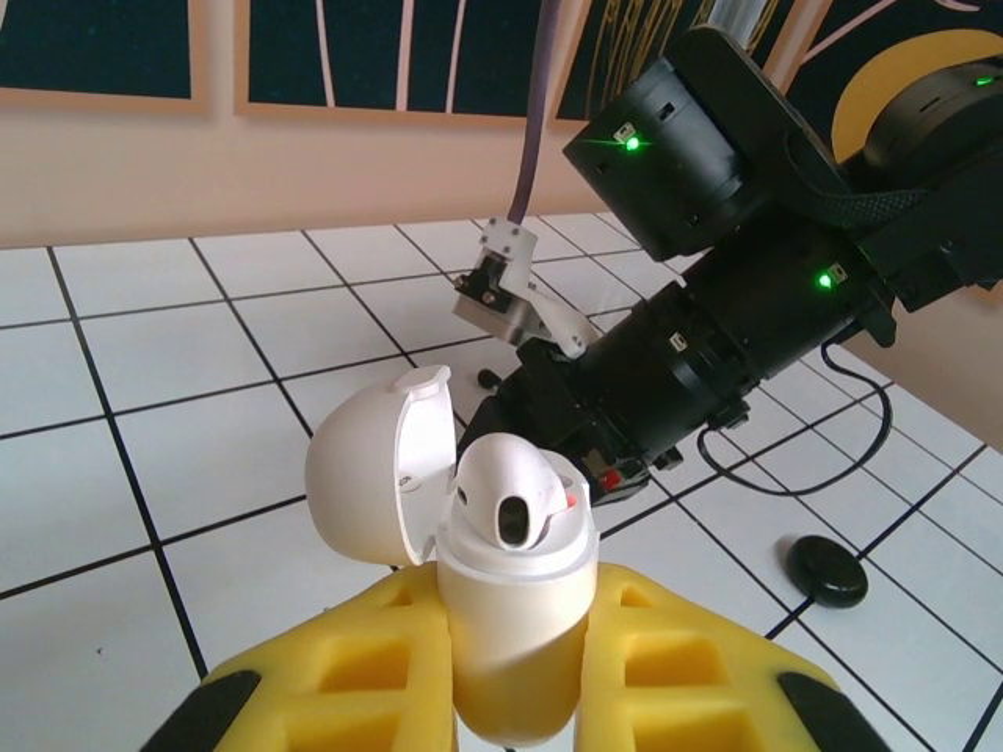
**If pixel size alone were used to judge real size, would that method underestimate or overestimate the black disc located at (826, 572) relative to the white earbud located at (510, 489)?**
Underestimate

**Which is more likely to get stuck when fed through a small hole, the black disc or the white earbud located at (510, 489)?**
The black disc

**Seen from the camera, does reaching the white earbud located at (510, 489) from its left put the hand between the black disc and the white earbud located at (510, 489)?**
No

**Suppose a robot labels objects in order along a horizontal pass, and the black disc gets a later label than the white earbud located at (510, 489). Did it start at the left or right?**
Left

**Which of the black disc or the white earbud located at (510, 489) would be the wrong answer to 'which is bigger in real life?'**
The white earbud

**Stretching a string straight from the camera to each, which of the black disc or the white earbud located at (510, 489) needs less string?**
The white earbud

